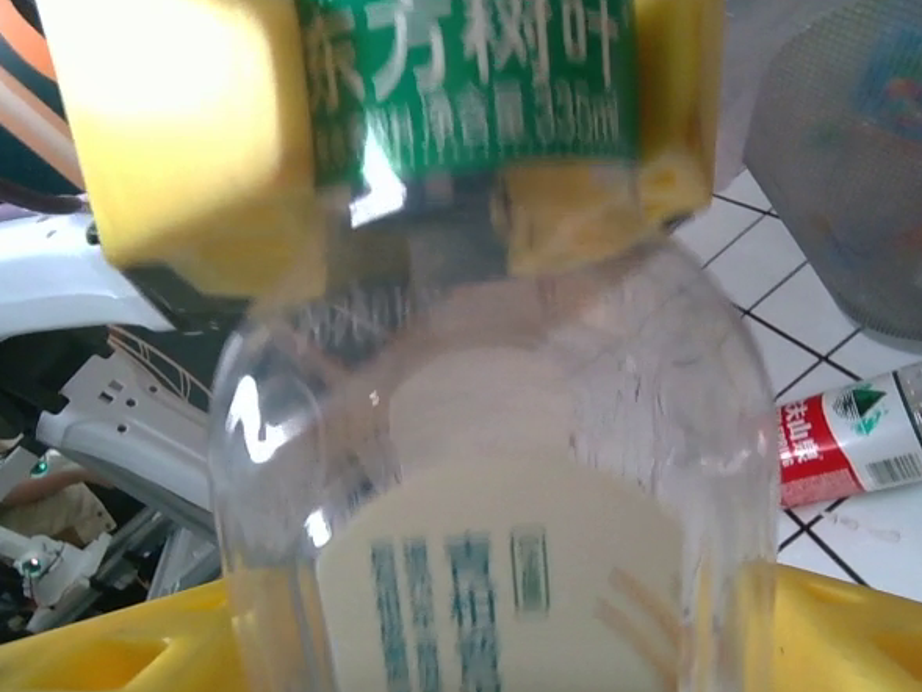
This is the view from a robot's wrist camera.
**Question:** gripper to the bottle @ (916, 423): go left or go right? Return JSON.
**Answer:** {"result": "right"}

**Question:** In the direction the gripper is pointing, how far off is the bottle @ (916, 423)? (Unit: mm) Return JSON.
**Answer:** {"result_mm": 211}

